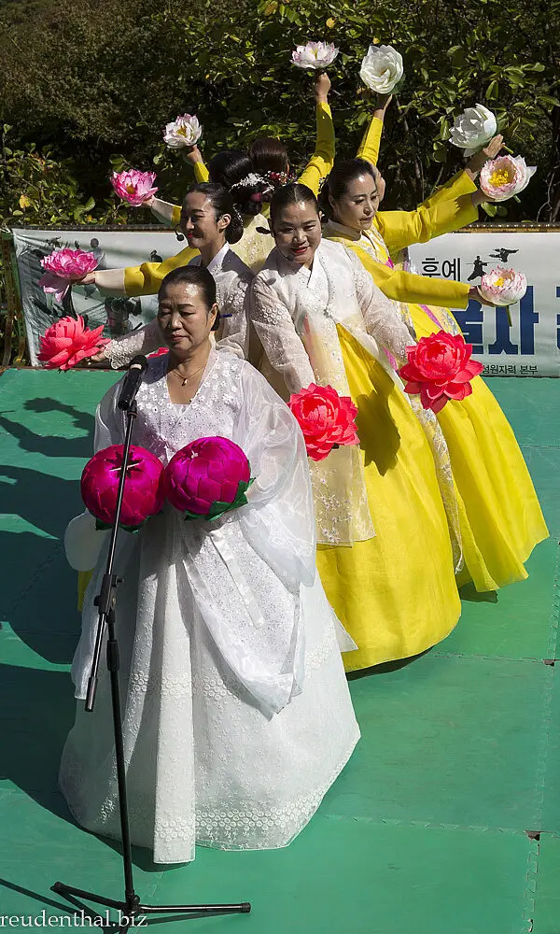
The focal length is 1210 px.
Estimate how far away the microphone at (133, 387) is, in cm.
364.6
